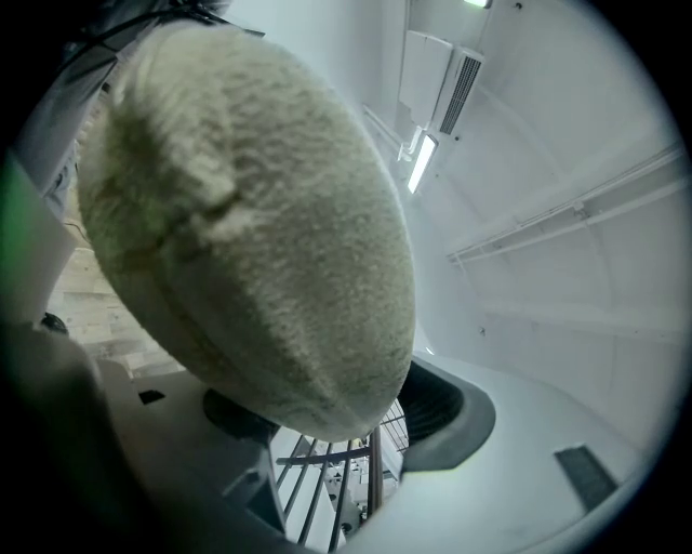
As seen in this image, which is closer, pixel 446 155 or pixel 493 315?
pixel 446 155

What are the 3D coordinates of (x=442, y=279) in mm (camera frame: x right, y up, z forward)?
(2513, -180, 3864)

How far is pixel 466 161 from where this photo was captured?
6.306 feet

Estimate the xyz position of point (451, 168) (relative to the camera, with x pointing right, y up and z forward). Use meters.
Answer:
(1.853, 1.827, 2.282)

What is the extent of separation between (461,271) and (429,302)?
116.2 centimetres

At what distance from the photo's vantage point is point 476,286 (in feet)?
11.24

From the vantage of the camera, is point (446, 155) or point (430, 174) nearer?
point (446, 155)

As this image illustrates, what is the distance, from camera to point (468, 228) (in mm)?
2687

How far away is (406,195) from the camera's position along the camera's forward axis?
13.231 ft

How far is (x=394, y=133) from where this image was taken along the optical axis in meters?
2.12

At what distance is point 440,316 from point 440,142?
3.88 metres

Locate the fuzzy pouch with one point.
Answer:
(248, 218)

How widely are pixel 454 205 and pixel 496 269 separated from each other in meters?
1.53

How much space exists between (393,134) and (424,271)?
10.318ft

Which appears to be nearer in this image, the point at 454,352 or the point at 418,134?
the point at 418,134

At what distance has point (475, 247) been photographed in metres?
2.64

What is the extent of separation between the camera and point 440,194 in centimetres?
295.3

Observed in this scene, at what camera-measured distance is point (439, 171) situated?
259.2 centimetres
